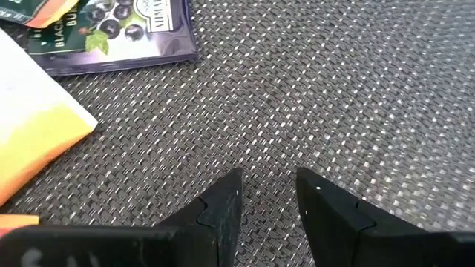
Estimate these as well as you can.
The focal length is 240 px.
(1) What distance separates the dark berry-print sachet @ (x=126, y=30) from the camera? Answer in centimetres.
Solution: Looks like 12.4 centimetres.
(2) side-to-side offset of the dark berry-print sachet @ (x=126, y=30) from fingertips
Answer in centimetres.
Solution: Should be 6.9 centimetres to the left.
(3) In image space from the wrist cam, does the gripper go up or down toward the dark berry-print sachet @ (x=126, y=30)?
Solution: Needs to go up.
